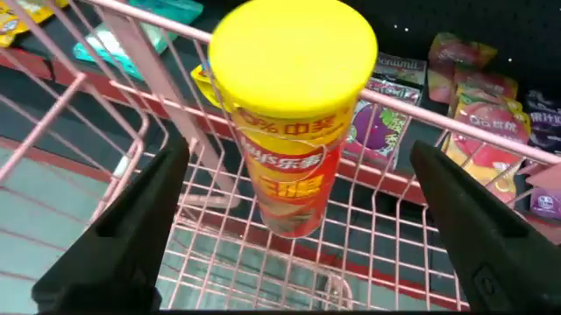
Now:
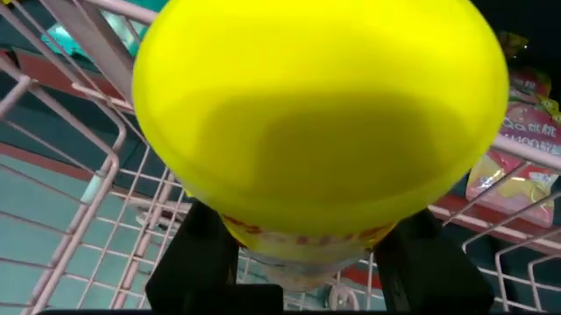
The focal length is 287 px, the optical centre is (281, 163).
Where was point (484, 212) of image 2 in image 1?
hidden
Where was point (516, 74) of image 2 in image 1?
[485, 79]
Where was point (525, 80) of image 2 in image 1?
[495, 84]
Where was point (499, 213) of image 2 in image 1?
hidden
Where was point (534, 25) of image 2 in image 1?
[499, 37]
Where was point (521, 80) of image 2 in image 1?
[491, 84]
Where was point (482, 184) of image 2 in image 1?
hidden
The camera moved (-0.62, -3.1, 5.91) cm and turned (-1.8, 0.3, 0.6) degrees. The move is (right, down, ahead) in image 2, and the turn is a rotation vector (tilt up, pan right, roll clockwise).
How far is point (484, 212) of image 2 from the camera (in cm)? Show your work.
Same point in image 1: hidden, so can't triangulate
Depth by eye ≈ 37.4 cm
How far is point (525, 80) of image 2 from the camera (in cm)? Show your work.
Same point in image 1: (495, 84)
Lens distortion: small
Corrected for the turn = (495, 84) rotated by (1.8, -0.3, -0.6) degrees = (494, 72)
Shift in x = 494 - 525 = -31 px
Pixels from centre = 494 - 281 = 213 px
Depth = (focal length · move right - pixels from centre · move ahead) / shift = (287 · (-0.62) - 213 · 5.91) / (-31) = (-177.94 - 1258.83) / (-31) = -1436.77 / (-31) = 46.3 cm
